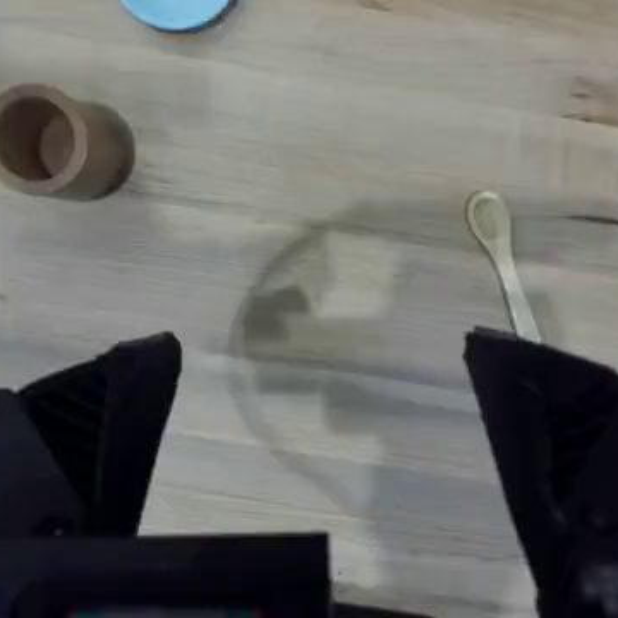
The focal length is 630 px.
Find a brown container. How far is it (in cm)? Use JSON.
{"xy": [57, 138], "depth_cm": 39.3}
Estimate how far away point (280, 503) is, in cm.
41.2
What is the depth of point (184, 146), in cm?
38.9
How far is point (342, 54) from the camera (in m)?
0.384
